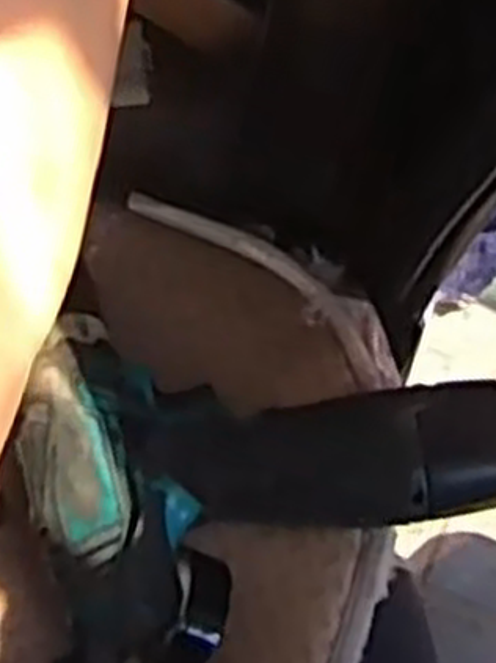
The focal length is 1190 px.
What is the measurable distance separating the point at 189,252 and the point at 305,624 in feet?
0.586

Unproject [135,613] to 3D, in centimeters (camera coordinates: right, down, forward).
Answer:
(-4.4, 11.0, 46.3)

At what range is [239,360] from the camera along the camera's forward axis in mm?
531

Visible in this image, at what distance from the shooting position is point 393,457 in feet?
1.533

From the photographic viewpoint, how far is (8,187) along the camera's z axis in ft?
0.844

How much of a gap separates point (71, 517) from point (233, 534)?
0.074 metres

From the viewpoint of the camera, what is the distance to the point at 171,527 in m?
0.477

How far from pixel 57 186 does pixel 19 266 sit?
2.0 centimetres

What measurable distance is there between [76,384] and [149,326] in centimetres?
5.7

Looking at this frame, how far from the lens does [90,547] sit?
0.465 metres

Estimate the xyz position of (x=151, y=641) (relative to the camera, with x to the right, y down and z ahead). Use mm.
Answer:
(-38, 121, 466)

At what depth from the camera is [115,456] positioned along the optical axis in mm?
481

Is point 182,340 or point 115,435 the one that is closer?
point 115,435

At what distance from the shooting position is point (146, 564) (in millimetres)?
465

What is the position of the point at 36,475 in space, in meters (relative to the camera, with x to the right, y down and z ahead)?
(-0.086, 0.059, 0.483)

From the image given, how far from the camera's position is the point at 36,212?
0.874 ft

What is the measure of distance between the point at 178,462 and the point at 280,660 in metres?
0.089

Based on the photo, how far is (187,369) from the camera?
0.531m

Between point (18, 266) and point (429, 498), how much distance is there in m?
0.247

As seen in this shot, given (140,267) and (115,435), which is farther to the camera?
(140,267)
